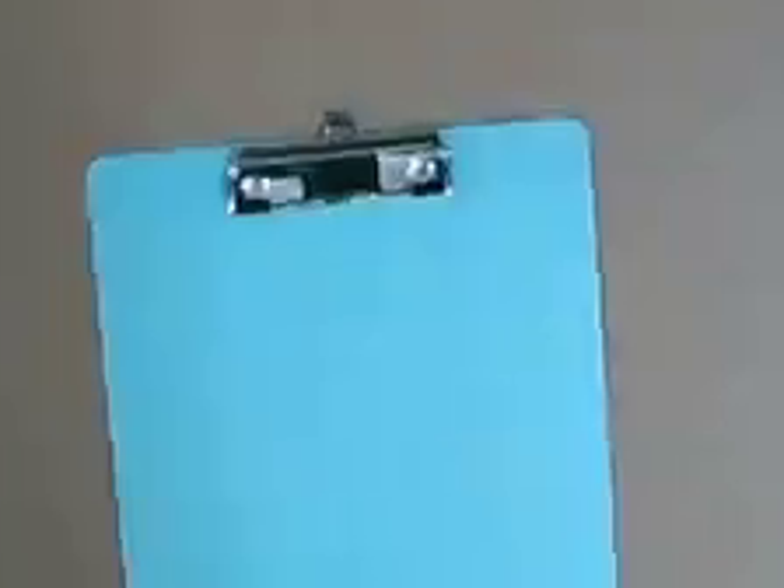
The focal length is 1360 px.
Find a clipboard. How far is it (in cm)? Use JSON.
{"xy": [351, 327], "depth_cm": 60.3}
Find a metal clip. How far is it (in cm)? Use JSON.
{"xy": [344, 162], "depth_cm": 59.4}
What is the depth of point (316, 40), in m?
0.594
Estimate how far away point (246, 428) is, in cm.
60.3
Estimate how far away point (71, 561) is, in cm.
60.2
